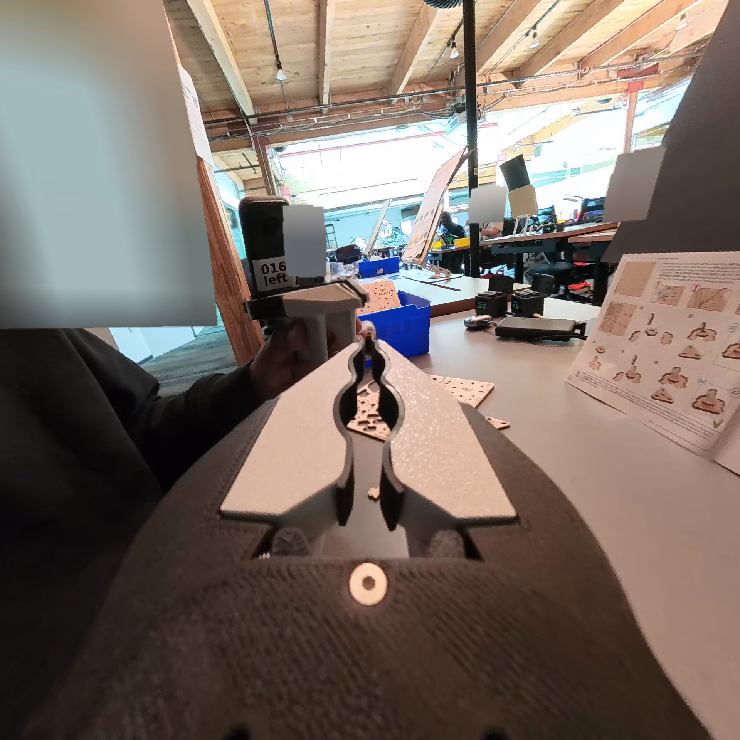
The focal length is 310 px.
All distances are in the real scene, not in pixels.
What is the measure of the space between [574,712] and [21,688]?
261mm

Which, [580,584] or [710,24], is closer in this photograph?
[580,584]

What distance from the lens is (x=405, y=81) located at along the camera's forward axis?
4656 millimetres

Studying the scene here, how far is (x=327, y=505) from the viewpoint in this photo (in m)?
0.069

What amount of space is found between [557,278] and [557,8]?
415.1 cm

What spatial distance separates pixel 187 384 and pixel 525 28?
6133 mm

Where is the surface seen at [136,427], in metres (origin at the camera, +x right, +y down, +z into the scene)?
(-0.259, 0.064, 0.345)

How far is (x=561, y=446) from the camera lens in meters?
0.310

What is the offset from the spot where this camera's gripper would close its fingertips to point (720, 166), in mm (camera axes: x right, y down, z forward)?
(343, -184, 151)

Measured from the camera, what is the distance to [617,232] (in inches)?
15.81

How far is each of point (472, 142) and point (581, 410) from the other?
5.266 feet

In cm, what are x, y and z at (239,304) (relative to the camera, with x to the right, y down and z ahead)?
(-79.4, -39.9, 189.5)

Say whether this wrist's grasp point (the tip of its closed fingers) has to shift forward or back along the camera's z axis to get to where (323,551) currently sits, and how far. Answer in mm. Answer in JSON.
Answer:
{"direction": "forward", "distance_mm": 91}

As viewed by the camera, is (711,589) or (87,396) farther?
(87,396)

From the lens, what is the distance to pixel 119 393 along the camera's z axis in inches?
12.93

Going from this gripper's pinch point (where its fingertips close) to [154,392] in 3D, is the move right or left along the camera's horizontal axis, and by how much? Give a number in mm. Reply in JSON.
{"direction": "left", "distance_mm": 268}

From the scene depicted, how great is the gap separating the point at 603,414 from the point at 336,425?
376 mm

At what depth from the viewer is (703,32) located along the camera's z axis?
4.582m

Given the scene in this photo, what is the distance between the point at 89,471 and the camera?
25.5 cm

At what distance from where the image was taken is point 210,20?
9.819 feet

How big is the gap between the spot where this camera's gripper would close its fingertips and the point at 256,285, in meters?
0.191

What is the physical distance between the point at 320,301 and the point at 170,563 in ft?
0.506

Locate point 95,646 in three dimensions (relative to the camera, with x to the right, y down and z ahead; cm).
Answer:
(-4.1, 4.2, 4.7)

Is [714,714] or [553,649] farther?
[714,714]

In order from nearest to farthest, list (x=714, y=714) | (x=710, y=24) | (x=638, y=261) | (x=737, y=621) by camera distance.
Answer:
(x=714, y=714)
(x=737, y=621)
(x=638, y=261)
(x=710, y=24)

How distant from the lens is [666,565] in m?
0.195

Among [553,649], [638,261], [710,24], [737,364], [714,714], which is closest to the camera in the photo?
[553,649]
